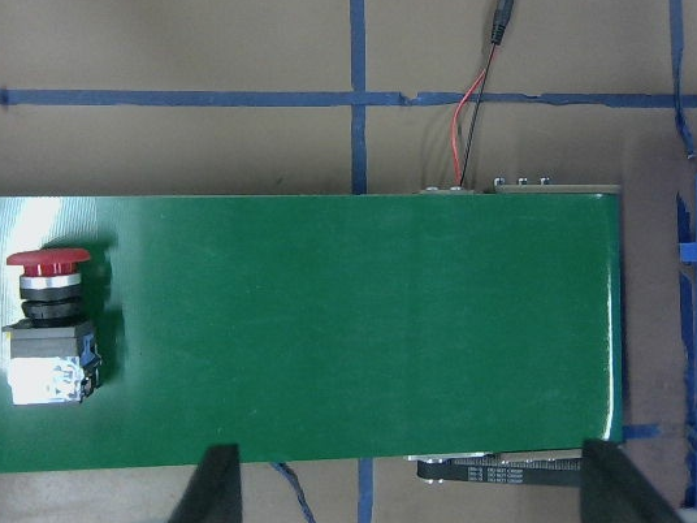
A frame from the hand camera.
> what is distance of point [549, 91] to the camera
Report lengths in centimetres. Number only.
42.8
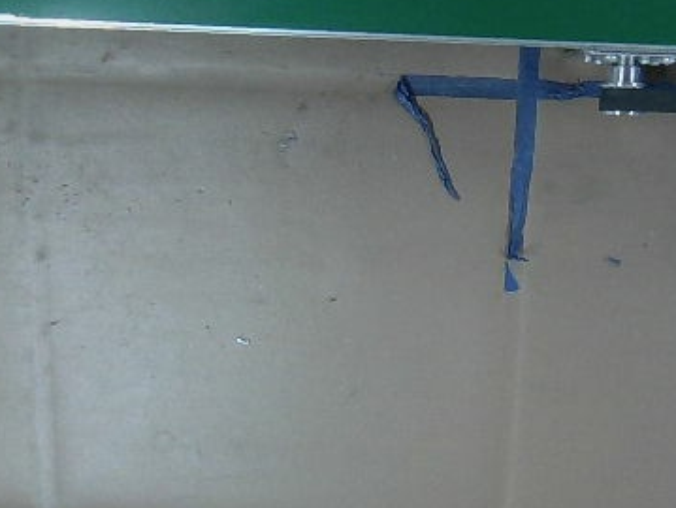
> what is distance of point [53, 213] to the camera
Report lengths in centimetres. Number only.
46.8
